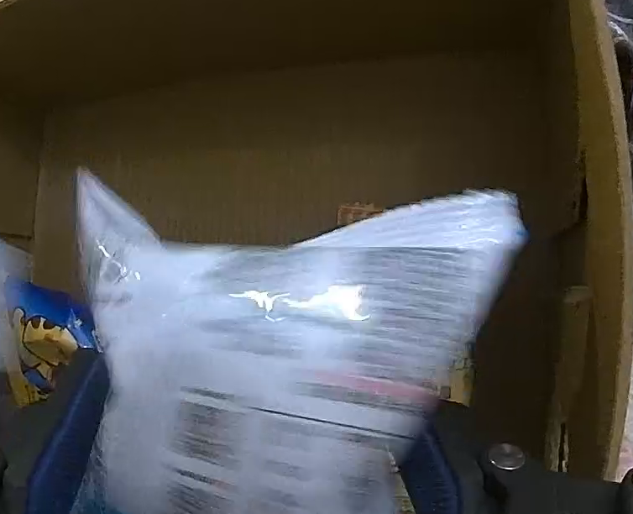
Can you tell how far the spot at pixel column 44, row 236 is from the camera in m? Reply in plain English.
Answer:
Estimated at 0.266 m.
What distance separates the spot at pixel column 311, row 498 from the camera in m? Reply in plain English.
Answer:
Looks like 0.084 m.
I'd like the distance from the camera to the spot at pixel column 154, row 490. Use m. Reply in plain English.
Answer:
0.087 m.
Distance of the spot at pixel column 508, row 505 from camera < 0.2 m?
Answer:
Yes
